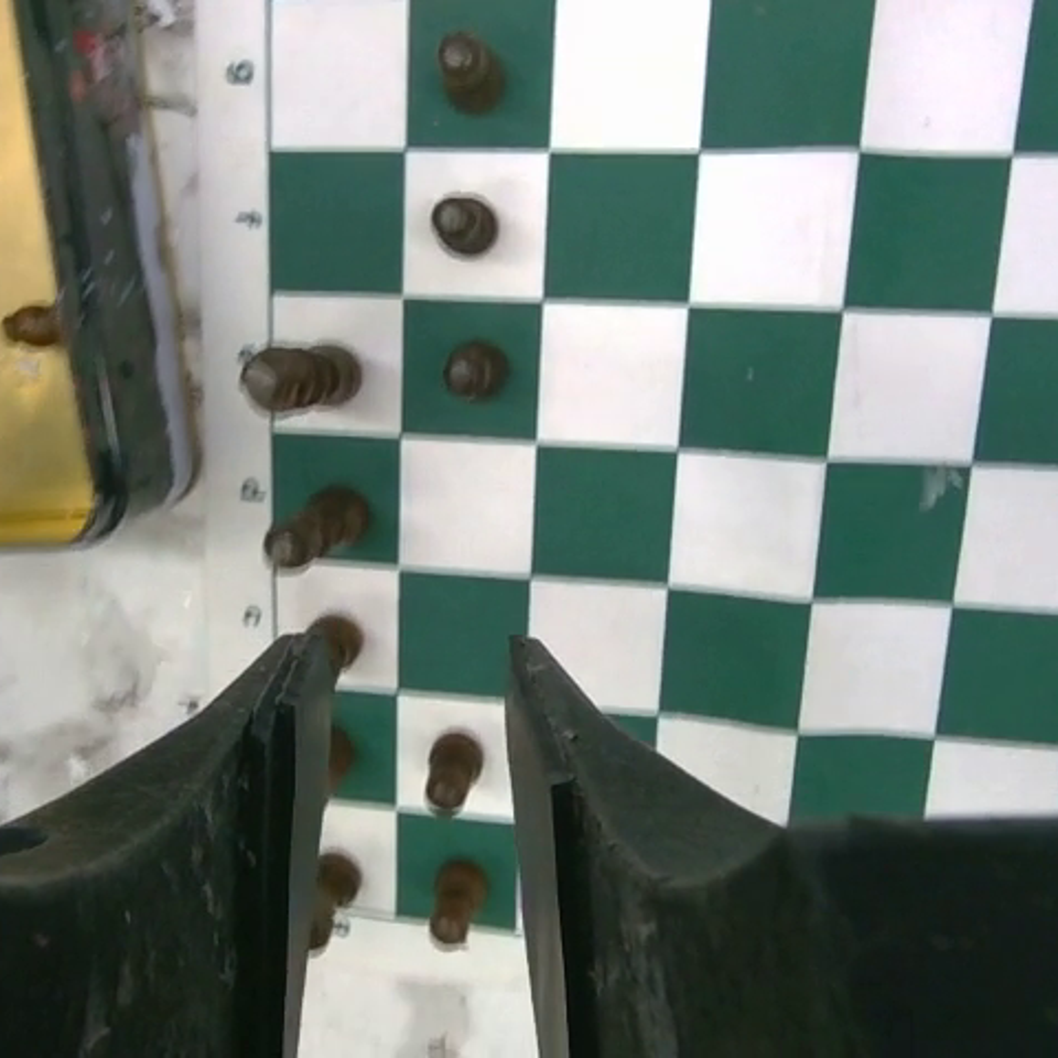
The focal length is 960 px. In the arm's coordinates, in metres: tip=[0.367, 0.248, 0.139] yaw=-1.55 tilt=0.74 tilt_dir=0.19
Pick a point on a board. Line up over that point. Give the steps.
Board: pixel (829, 479)
Where the gripper would land: (499, 540)
Offset right in the image: about 0.085 m
Offset up in the image: about 0.017 m
Image right, in the arm's axes = (cos(yaw), sin(yaw)) = (cos(-1.55), sin(-1.55)) = (0.021, -1.000)
Image up, in the arm's axes = (-sin(yaw), cos(yaw)) = (1.000, 0.021)
Move = offset right * image right + offset up * image up = 0.085 * (0.021, -1.000) + 0.017 * (1.000, 0.021) = (0.019, -0.085) m
Goal = tip + move = (0.367, 0.248) + (0.019, -0.085) = (0.386, 0.163) m
Distance to move = sqrt(0.019^2 + (-0.085)^2) = 0.087 m
Already lined up (within 0.02 m)? 0.087 >= 0.02, so no
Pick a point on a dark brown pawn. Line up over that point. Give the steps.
Dark brown pawn: pixel (329, 523)
Where the gripper would land: (499, 540)
Offset right in the image: about -0.042 m
Offset up in the image: about 0.008 m
Image right, in the arm's axes = (cos(yaw), sin(yaw)) = (cos(-1.55), sin(-1.55)) = (0.021, -1.000)
Image up, in the arm's axes = (-sin(yaw), cos(yaw)) = (1.000, 0.021)
Move = offset right * image right + offset up * image up = -0.042 * (0.021, -1.000) + 0.008 * (1.000, 0.021) = (0.007, 0.042) m
Goal = tip + move = (0.367, 0.248) + (0.007, 0.042) = (0.374, 0.290) m
Distance to move = sqrt(0.007^2 + 0.042^2) = 0.043 m
Already lined up (within 0.02 m)? 0.043 >= 0.02, so no
